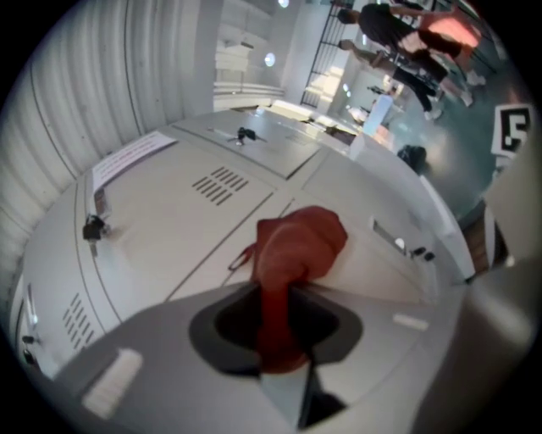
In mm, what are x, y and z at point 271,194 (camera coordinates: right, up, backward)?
(-1, 34, -189)

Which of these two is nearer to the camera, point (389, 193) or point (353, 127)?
point (389, 193)

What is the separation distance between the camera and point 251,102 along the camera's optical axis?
140.07 inches

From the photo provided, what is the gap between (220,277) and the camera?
0.11 metres

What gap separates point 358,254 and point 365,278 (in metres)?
0.04

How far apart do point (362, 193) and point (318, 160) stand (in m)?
0.13

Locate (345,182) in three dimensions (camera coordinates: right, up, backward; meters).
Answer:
(0.165, 0.079, -0.261)

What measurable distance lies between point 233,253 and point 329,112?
6.32m

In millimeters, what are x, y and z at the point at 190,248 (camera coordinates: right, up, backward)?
(-86, -33, -120)

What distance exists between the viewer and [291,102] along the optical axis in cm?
438.7

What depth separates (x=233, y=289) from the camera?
0.254ft

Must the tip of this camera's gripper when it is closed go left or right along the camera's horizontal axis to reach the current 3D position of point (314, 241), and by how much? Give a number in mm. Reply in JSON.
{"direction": "right", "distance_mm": 28}

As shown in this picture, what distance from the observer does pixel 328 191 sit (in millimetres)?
224

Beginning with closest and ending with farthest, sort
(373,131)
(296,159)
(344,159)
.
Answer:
(296,159)
(344,159)
(373,131)

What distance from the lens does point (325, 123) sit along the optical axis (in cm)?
390.2

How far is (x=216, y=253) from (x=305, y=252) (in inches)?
3.48

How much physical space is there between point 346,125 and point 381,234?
217.03 inches

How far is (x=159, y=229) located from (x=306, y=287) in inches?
6.53

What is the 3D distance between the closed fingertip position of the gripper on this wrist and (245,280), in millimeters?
35

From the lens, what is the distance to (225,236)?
0.450 feet

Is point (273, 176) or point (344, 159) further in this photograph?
point (344, 159)

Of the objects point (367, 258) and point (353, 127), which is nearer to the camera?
point (367, 258)

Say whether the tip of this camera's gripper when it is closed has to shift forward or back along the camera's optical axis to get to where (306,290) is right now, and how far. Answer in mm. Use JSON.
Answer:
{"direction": "back", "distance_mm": 32}

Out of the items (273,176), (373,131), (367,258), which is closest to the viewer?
(367,258)

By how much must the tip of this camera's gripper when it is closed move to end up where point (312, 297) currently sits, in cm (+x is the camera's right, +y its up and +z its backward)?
(1.6, 0.6, 4.3)

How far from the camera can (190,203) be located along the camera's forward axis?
15.0 cm

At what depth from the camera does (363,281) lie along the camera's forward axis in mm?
137
